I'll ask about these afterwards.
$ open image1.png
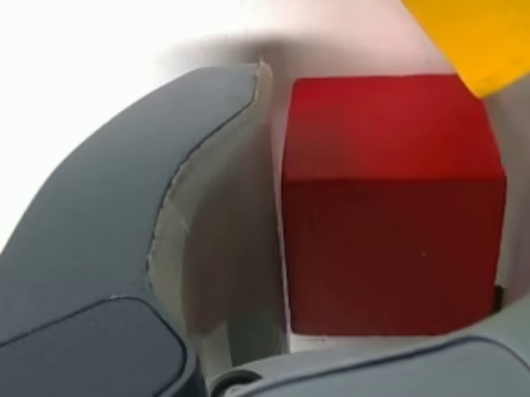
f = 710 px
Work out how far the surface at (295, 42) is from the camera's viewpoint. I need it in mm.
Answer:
Around 153 mm.
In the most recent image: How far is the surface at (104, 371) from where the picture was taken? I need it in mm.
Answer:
Around 70 mm.
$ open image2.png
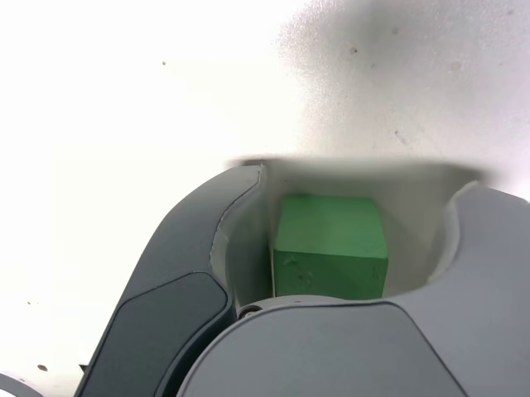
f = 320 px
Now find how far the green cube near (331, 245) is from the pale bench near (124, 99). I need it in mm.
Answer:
Around 104 mm.
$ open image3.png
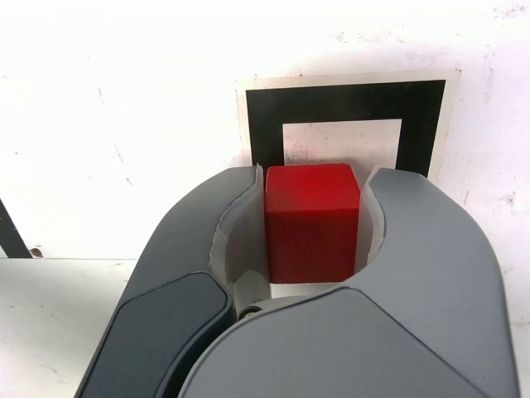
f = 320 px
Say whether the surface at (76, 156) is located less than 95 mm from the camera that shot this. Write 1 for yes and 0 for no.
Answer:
0
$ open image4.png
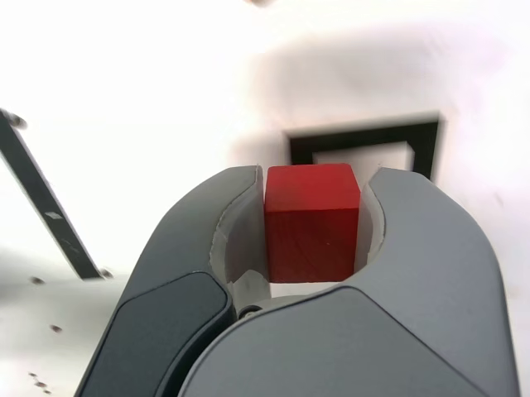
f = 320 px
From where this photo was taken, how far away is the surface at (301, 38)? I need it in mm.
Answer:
Around 175 mm.
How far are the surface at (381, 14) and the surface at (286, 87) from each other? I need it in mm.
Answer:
Around 62 mm.
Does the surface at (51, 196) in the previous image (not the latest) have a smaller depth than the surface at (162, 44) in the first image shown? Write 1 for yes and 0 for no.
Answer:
0
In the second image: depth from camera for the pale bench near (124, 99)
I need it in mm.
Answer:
Around 137 mm.
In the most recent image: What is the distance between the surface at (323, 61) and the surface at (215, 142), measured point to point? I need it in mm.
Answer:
Around 81 mm.
